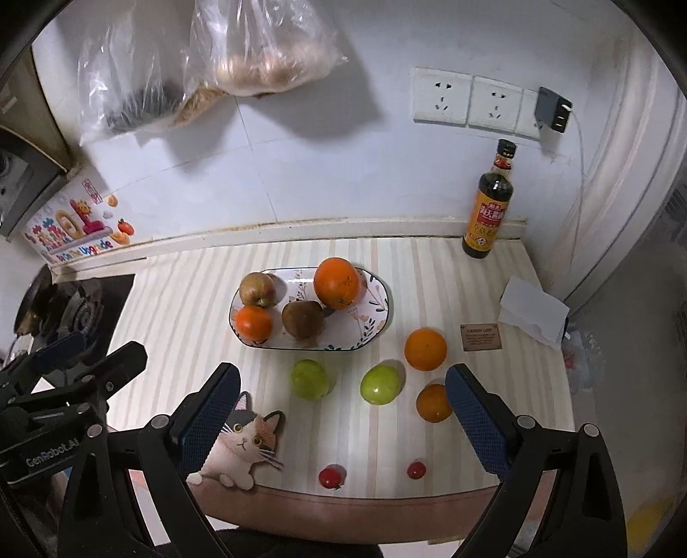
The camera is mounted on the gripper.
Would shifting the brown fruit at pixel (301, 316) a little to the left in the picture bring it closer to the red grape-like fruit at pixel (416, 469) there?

no

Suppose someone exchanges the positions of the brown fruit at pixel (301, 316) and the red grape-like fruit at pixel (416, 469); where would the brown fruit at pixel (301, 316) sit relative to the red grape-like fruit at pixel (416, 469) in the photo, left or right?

right

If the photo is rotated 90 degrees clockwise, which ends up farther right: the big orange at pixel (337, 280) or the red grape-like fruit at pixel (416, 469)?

the big orange

